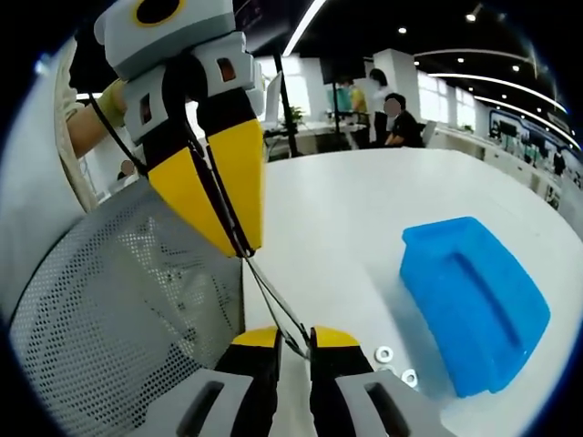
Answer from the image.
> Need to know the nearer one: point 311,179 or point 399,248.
Comparing point 311,179 with point 399,248, the nearer to the camera is point 399,248.
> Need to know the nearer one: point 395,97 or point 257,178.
In the depth comparison of point 395,97 and point 257,178, the closer one is point 257,178.
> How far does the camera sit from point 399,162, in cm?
Relative to the camera, point 399,162 sits at a depth of 51.7 centimeters.
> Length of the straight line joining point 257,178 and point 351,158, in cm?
Measured point to point, point 257,178 and point 351,158 are 60.0 centimeters apart.
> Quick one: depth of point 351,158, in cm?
The distance from the camera to point 351,158 is 58.0 centimeters.
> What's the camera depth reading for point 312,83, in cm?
Point 312,83 is at a depth of 322.6 centimeters.
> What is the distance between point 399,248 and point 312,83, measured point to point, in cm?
distance from point 399,248 to point 312,83 is roughly 446.3 centimeters
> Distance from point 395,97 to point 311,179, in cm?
The distance of point 311,179 from point 395,97 is about 187.8 centimeters.
